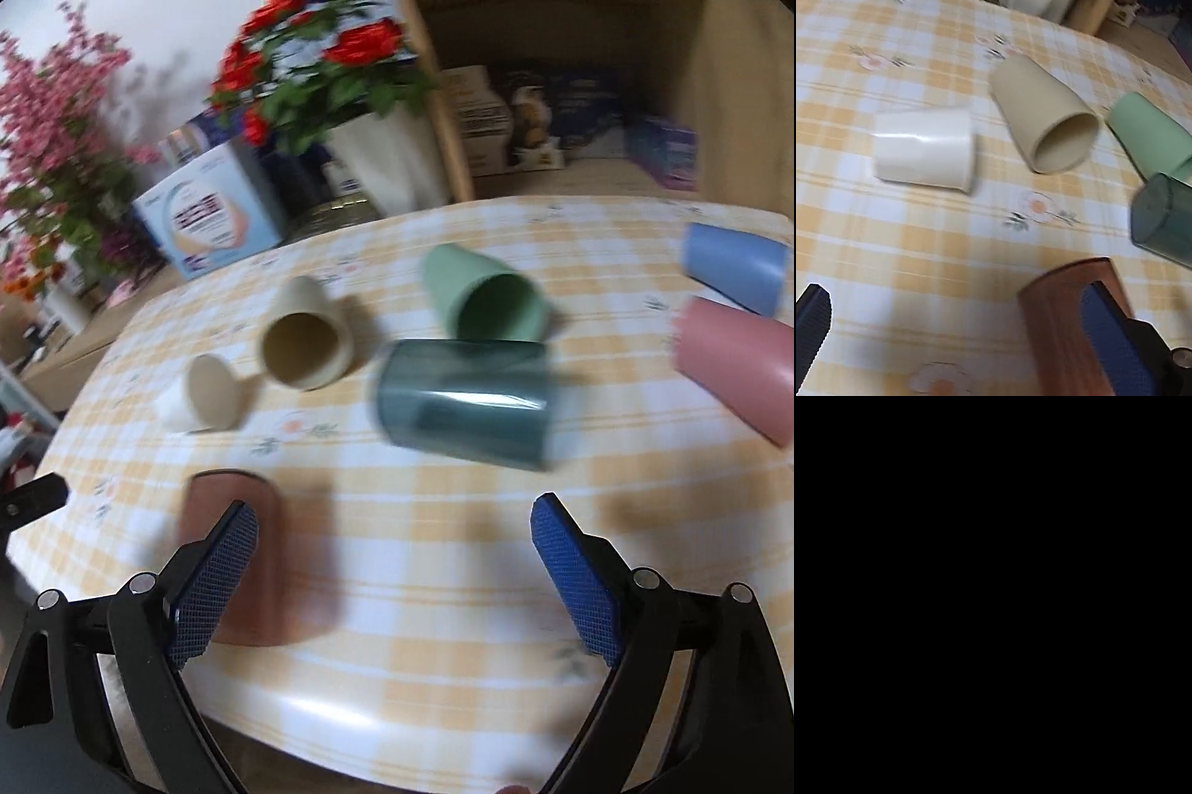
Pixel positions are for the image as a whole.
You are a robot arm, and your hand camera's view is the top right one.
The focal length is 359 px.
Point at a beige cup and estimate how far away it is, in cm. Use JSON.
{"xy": [1044, 116], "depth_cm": 27.2}
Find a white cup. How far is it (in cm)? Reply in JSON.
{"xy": [924, 147], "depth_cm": 23.5}
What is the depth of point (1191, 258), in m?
0.266
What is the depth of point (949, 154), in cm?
23.5
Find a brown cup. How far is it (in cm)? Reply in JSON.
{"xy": [1065, 355], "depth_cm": 17.6}
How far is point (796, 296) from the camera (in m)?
0.202
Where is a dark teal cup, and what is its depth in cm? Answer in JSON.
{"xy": [1181, 224], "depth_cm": 25.0}
